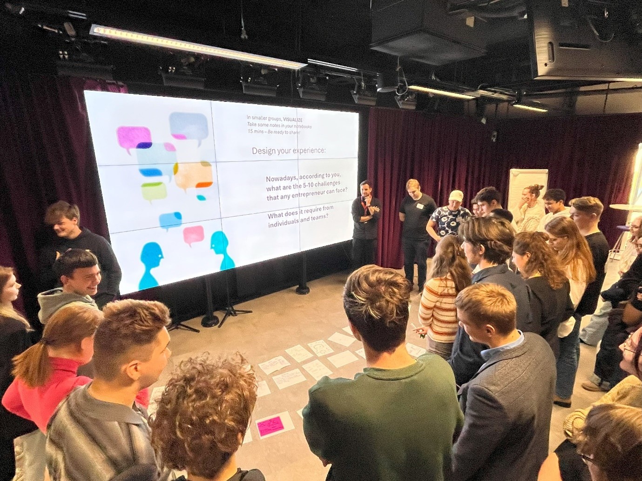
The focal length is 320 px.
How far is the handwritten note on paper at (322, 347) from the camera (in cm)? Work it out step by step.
Edges: (307, 344), (333, 352)
Real size ~ 25.6 cm
Size in the image = sqrt((333 - 307)**2 + (352 - 344)**2) = 27 px
Depth = focal length * real size / size in the image = 320 * 25.6 / 27 = 303.4 cm
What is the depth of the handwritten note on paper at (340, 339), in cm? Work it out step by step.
Edges: (330, 335), (352, 343)
Real size ~ 23.0 cm
Size in the image = sqrt((352 - 330)**2 + (343 - 335)**2) = 23 px
Depth = focal length * real size / size in the image = 320 * 23.0 / 23 = 320.0 cm
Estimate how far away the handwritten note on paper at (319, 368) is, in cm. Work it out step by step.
Edges: (302, 365), (332, 373)
Real size ~ 26.8 cm
Size in the image = sqrt((332 - 302)**2 + (373 - 365)**2) = 31 px
Depth = focal length * real size / size in the image = 320 * 26.8 / 31 = 276.6 cm
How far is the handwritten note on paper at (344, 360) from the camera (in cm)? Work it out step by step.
Edges: (327, 357), (358, 359)
Real size ~ 28.1 cm
Size in the image = sqrt((358 - 327)**2 + (359 - 357)**2) = 31 px
Depth = focal length * real size / size in the image = 320 * 28.1 / 31 = 290.1 cm
